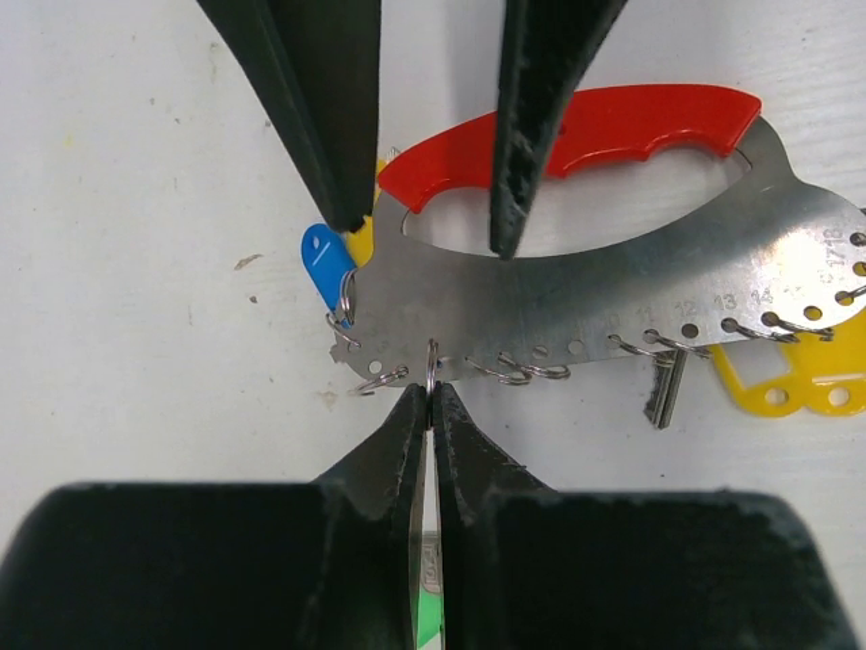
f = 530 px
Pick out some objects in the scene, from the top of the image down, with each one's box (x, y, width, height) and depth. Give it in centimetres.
metal key holder: [332, 85, 534, 301]; 14.3 cm
blue key tag: [302, 223, 54, 90]; 17.7 cm
metal key ring: [338, 268, 19, 57]; 17.1 cm
metal key ring: [762, 311, 73, 32]; 14.2 cm
metal key ring: [721, 318, 79, 26]; 14.4 cm
metal key ring: [426, 339, 12, 60]; 15.8 cm
silver key: [644, 349, 43, 80]; 17.2 cm

